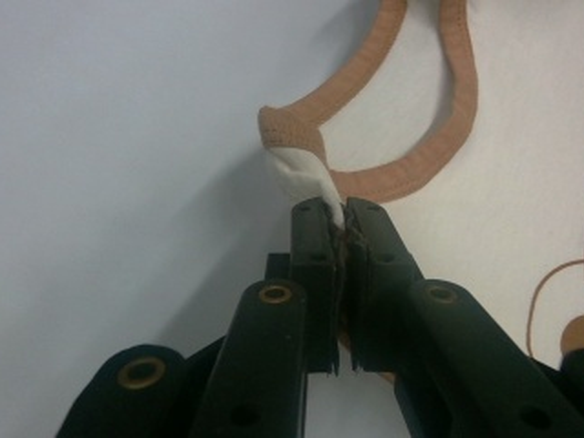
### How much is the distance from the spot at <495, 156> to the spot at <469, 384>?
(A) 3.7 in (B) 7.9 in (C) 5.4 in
C

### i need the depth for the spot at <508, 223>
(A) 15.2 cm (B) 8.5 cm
A

